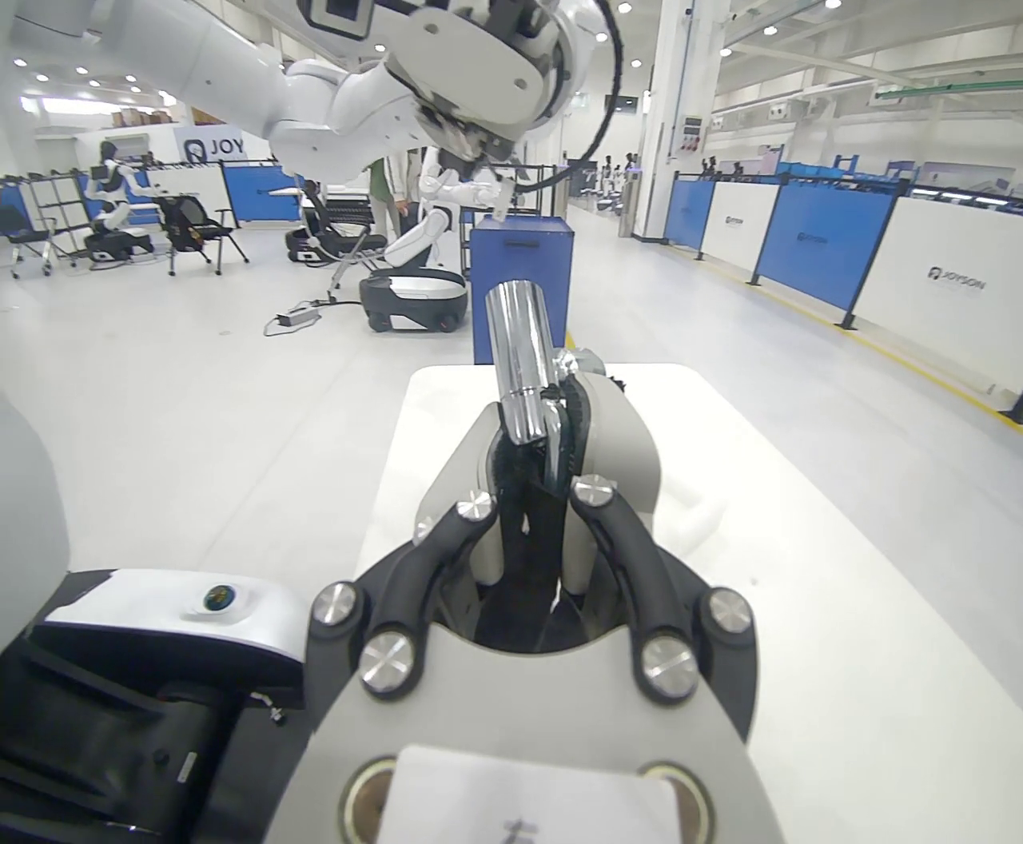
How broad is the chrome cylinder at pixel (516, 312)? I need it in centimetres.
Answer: 1.8 centimetres
